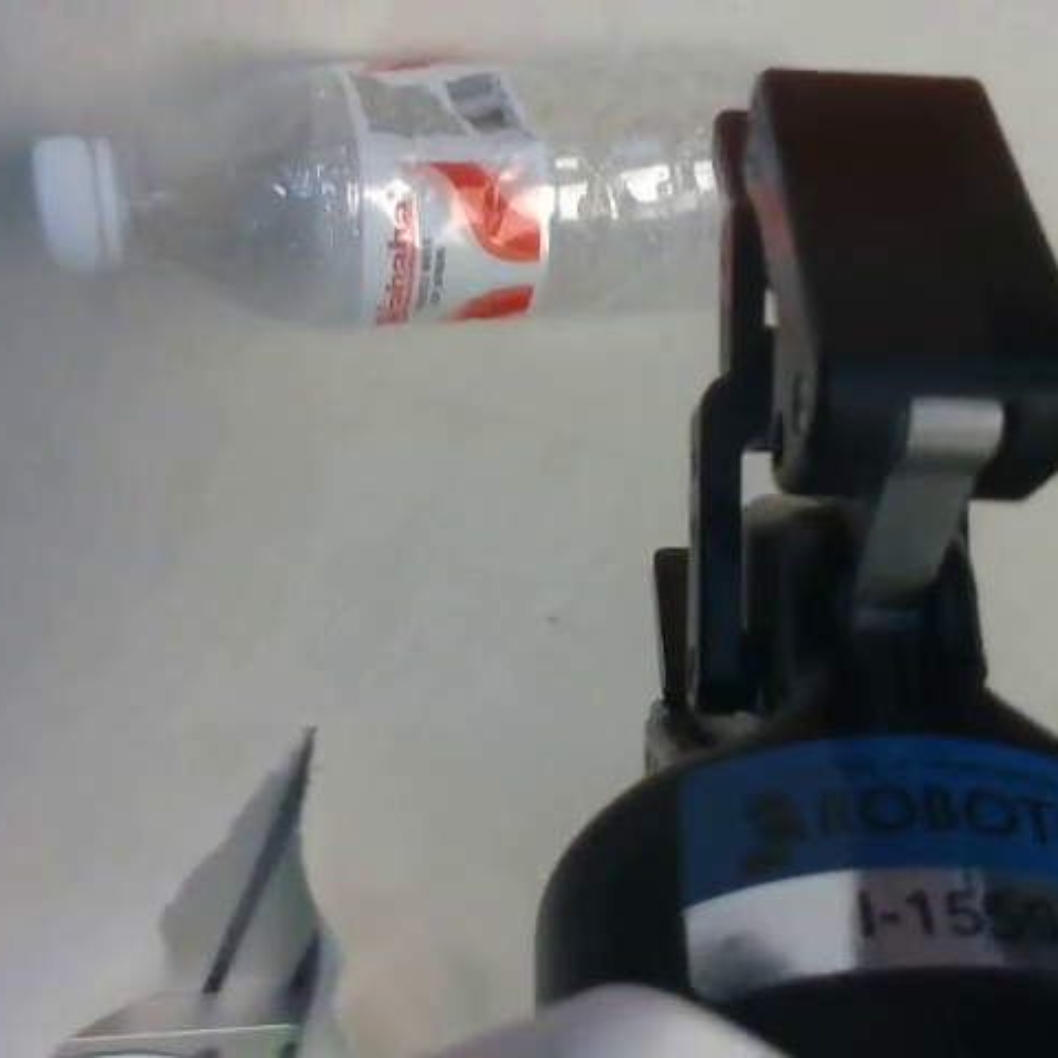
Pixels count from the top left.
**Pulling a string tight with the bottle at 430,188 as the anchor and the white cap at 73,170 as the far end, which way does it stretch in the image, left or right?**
left

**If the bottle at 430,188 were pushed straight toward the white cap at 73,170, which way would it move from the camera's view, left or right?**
left

